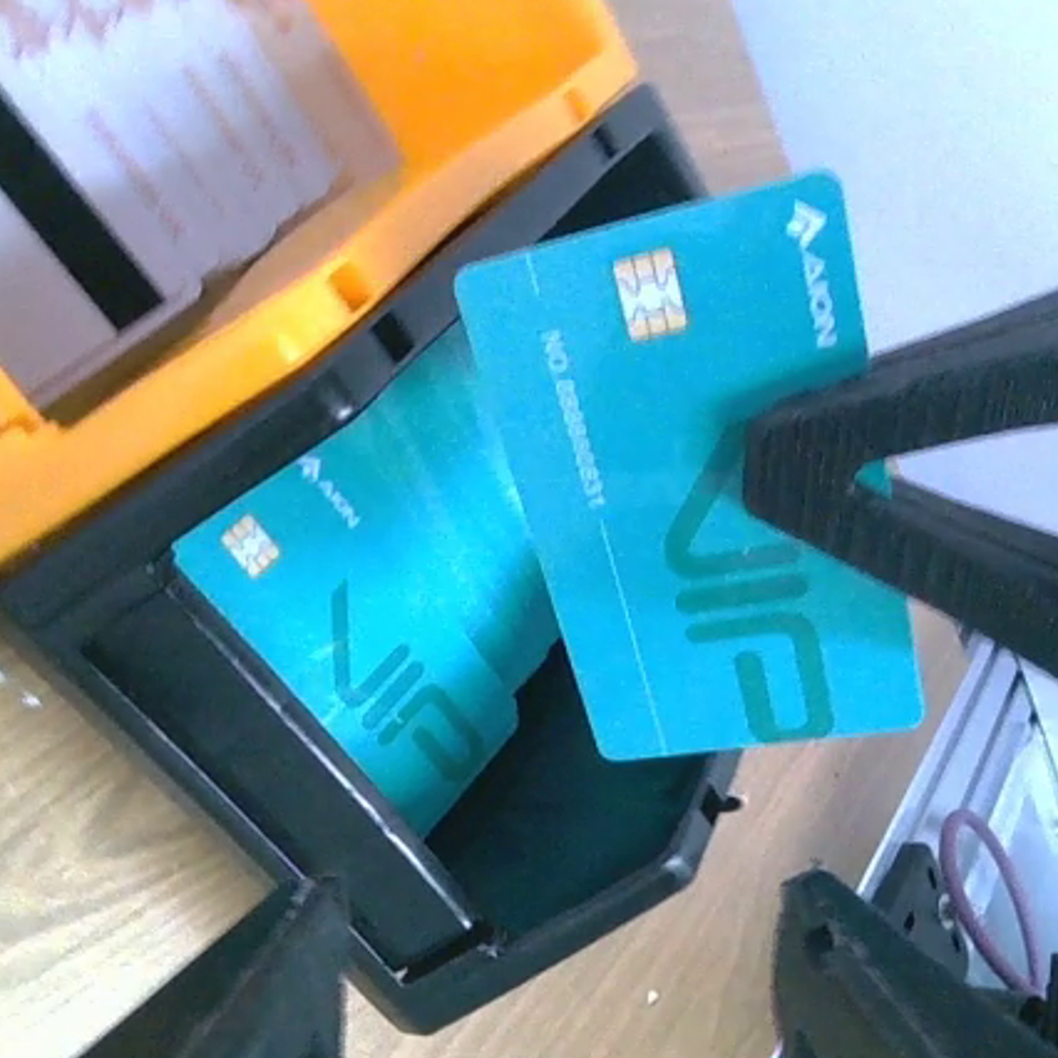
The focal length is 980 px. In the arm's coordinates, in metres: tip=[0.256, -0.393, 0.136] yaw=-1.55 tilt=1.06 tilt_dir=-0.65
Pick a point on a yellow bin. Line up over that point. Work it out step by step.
Yellow bin: pixel (483, 75)
Where the gripper would land: (50, 922)
Gap right in the picture ≈ 0.053 m
Gap up in the picture ≈ 0.194 m
Picture right, in the arm's axes = (cos(yaw), sin(yaw)) = (cos(-1.55), sin(-1.55)) = (0.021, -1.000)
Picture up, in the arm's axes = (-sin(yaw), cos(yaw)) = (1.000, 0.021)
Move = gap right · picture right + gap up · picture up = 0.053 · (0.021, -1.000) + 0.194 · (1.000, 0.021) = (0.195, -0.049) m
Target = tip + move = (0.256, -0.393) + (0.195, -0.049) = (0.451, -0.442) m
Length of the move = √(0.195² + (-0.049)²) = 0.201 m
Lined up before moving (within 0.02 m)? 0.201 ≥ 0.02, so no
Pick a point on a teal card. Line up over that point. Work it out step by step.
Teal card: pixel (632, 341)
Where the gripper would land: (50, 922)
Gap right in the picture ≈ 0.020 m
Gap up in the picture ≈ 0.077 m
Picture right, in the arm's axes = (cos(yaw), sin(yaw)) = (cos(-1.55), sin(-1.55)) = (0.021, -1.000)
Picture up, in the arm's axes = (-sin(yaw), cos(yaw)) = (1.000, 0.021)
Move = gap right · picture right + gap up · picture up = 0.020 · (0.021, -1.000) + 0.077 · (1.000, 0.021) = (0.077, -0.018) m
Target = tip + move = (0.256, -0.393) + (0.077, -0.018) = (0.333, -0.411) m
Length of the move = √(0.077² + (-0.018)²) = 0.079 m
Lined up before moving (within 0.02 m)? 0.079 ≥ 0.02, so no
